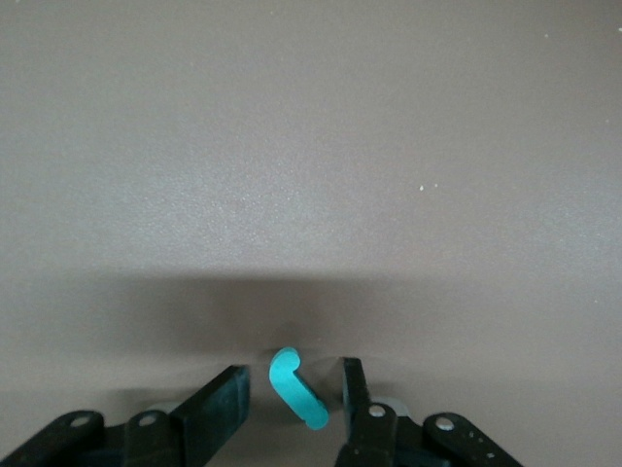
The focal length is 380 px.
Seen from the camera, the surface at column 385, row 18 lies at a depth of 16.4 cm.
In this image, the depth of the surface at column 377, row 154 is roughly 16.1 cm.
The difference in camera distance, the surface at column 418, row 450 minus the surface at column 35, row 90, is -3.9 cm.
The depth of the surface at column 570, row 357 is 16.9 cm.
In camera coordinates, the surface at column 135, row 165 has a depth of 14.7 cm.
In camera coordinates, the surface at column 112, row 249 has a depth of 14.5 cm.
